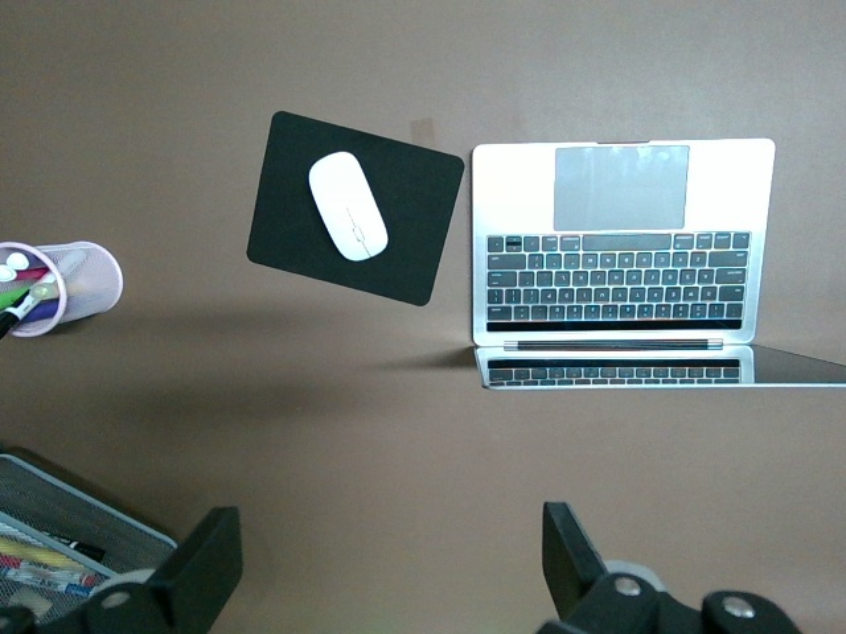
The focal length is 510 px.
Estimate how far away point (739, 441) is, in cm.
57.3
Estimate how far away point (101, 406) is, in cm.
60.0
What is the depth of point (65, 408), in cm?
60.3
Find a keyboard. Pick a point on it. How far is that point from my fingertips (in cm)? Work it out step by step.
Where the fingertips would meet: at (395, 516), depth ≈ 16.4 cm
Keyboard: at (595, 280), depth ≈ 54.0 cm
Ahead = object depth - fingertip depth = 54.0 - 16.4 = 37.6 cm
Right of the fingertips ≈ 18.8 cm
Down from the fingertips ≈ -10.7 cm
Total distance = √(ahead² + right² + down²) = √(37.6² + 18.8² + (-10.7)²) = 43.4 cm
